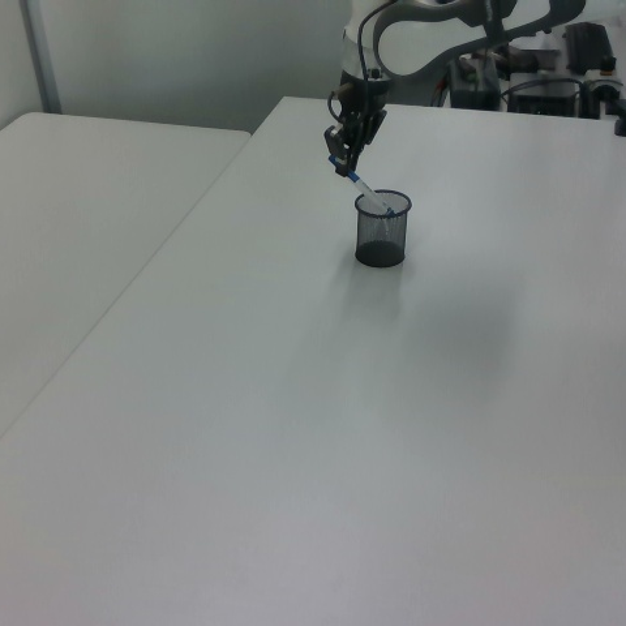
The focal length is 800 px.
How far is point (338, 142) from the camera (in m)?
1.213
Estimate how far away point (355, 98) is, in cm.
118.0
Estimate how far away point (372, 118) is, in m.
1.235
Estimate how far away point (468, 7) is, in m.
0.942
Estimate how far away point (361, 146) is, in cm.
127.8
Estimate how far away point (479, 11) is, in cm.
93.8
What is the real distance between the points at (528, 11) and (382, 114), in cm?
37.3
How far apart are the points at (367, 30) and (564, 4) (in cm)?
28.5
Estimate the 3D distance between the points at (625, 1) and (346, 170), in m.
0.486
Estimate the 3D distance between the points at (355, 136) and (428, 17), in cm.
28.2
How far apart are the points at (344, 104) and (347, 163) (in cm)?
11.1
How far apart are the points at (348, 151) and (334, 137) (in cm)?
5.7
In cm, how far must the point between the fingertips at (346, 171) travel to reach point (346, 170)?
2.2
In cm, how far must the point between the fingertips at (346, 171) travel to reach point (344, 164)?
3.0
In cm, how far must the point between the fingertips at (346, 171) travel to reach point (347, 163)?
3.1
